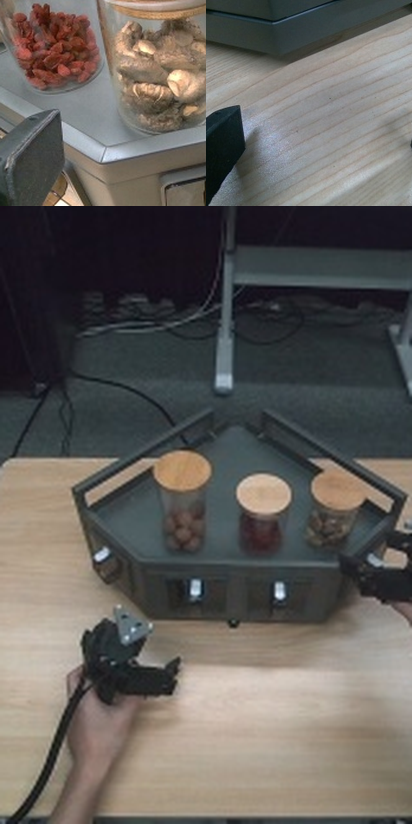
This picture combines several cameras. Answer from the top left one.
[request] Checking: how far is the small drawer at pixel x=205, y=197 from the walnut jar at pixel x=165, y=52 in m?
[reply] 0.092 m or so.
[request] what's the gap in depth from the walnut jar at pixel x=165, y=52 to the small drawer at pixel x=205, y=197
Answer in m.
[reply] Approximately 0.035 m.
[request] How do the spot at pixel x=110, y=136 and the spot at pixel x=33, y=199 compare, which is closer to the camera?
[reply] Going with the spot at pixel x=33, y=199.
[request] distance camera the spot at pixel x=140, y=88
Answer in m.
[reply] About 0.128 m from the camera.
[request] farther from camera: the spot at pixel x=31, y=126 or the spot at pixel x=113, y=19?
[reply] The more distant is the spot at pixel x=113, y=19.
[request] Give me the depth of the spot at pixel x=11, y=148. Answer in m.
[reply] Roughly 0.071 m from the viewpoint.
[request] How far away from the viewer does the spot at pixel x=48, y=0 sit in m?
[reply] Close to 0.151 m.
[request] Tell me how far it is between the spot at pixel x=113, y=19 and the spot at pixel x=140, y=88. Answer in m.
[reply] It's about 0.037 m.
